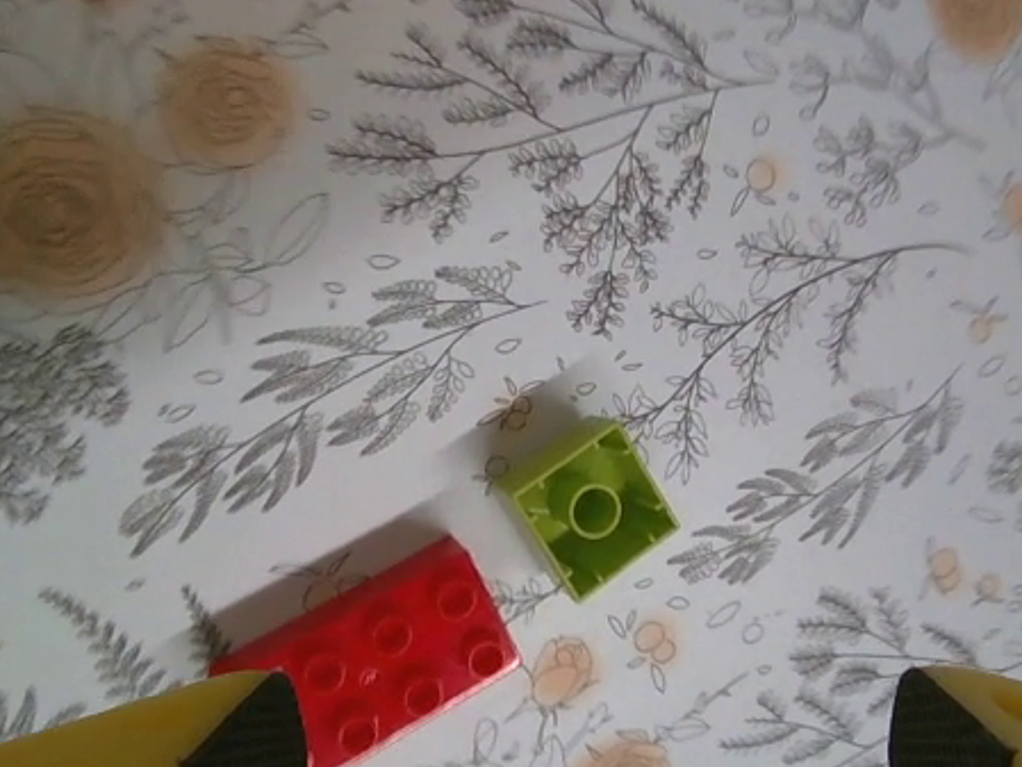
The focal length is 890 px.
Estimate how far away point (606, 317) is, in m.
0.23
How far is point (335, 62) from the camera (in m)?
0.21
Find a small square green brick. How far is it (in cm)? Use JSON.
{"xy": [595, 506], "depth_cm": 21.6}
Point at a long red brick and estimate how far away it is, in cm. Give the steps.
Position in the image: (372, 656)
Edge pixels: (333, 599), (404, 729)
Size in pixels = √((404 - 333)² + (729 - 599)²) = 148 px
Physical size ≈ 3.3 cm
Depth = focal length × physical size / size in pixels = 890 × 3.3 / 148 = 19.8 cm
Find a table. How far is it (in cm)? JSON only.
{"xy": [866, 183], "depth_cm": 25.8}
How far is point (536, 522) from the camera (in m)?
0.21
